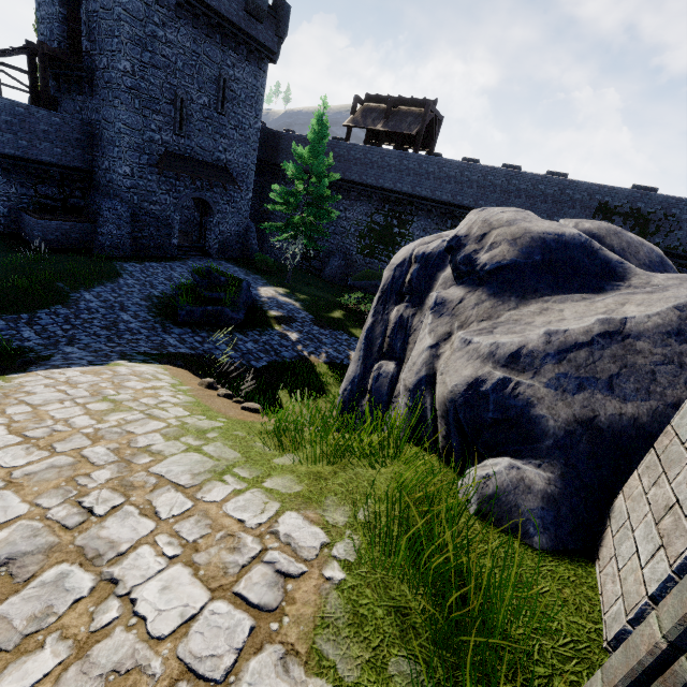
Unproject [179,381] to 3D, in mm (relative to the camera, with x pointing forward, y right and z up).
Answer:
(6023, -2871, -668)

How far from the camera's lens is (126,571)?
71.7 inches

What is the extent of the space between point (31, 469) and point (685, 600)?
3.70 metres

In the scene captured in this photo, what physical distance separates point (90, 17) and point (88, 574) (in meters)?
27.3

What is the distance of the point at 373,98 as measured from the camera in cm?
2672

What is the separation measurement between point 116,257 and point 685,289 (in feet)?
78.3

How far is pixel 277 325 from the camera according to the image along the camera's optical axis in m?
15.8

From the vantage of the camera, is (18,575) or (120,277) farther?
(120,277)

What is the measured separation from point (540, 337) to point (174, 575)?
10.3 feet

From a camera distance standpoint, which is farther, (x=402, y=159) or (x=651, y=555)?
(x=402, y=159)

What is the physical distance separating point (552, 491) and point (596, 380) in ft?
3.28

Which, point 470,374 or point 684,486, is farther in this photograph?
point 470,374

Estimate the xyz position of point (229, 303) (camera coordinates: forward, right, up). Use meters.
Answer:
(13.91, -4.63, 1.63)

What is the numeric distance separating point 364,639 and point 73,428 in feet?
10.8

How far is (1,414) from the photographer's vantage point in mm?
3617

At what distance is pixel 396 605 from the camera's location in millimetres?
1748

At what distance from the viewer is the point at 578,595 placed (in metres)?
1.99

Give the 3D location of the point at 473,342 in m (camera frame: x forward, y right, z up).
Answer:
(3.19, 1.21, 0.00)

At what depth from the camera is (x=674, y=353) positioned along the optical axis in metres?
2.87

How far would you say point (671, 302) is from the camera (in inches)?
123

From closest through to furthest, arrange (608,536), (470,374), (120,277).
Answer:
(608,536) → (470,374) → (120,277)

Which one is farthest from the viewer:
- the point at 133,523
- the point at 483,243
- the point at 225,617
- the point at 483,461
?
the point at 483,243

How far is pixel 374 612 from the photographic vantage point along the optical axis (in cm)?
170
